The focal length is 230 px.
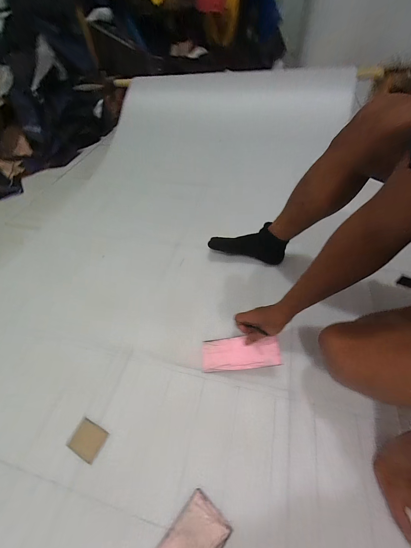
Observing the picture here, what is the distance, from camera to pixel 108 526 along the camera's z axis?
40.7 cm

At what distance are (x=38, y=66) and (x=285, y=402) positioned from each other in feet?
6.23

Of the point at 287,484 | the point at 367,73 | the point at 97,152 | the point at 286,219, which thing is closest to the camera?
the point at 287,484

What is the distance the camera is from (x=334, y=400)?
19.52 inches

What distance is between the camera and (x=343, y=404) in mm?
490

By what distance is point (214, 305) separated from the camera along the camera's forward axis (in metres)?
0.68

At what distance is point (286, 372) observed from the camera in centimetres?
54.0

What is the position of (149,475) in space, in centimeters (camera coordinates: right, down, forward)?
(-10.7, 38.7, 44.7)

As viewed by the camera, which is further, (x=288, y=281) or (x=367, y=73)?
(x=367, y=73)

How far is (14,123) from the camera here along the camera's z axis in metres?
1.23

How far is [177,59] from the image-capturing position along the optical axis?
1.89 meters

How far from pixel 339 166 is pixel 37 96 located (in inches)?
63.59

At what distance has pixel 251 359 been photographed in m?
0.53

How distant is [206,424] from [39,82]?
1788 mm

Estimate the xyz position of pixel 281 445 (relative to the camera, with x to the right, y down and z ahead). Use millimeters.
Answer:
(153, 348, 468)

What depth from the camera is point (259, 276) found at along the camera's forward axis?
71.1 cm

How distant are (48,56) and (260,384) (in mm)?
1873

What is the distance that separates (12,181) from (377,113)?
1481mm

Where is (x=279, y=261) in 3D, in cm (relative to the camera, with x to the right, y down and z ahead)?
(23.3, -3.7, 72.8)

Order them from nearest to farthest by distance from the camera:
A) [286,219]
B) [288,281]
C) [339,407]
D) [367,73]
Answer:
[339,407] < [286,219] < [288,281] < [367,73]

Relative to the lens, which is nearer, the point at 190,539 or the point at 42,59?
the point at 190,539

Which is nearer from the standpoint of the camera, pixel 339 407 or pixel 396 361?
pixel 396 361

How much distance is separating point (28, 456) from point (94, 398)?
15.0cm
